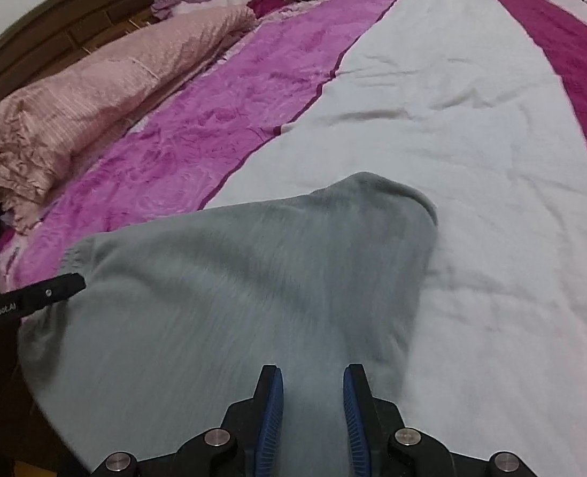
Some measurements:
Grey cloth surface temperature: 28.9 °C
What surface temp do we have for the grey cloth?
28.9 °C
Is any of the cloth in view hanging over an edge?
Yes, the grey cloth hangs down over the near edge.
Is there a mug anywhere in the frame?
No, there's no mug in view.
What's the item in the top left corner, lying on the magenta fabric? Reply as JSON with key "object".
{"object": "pillow"}
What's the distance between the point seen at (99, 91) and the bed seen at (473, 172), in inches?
27.1
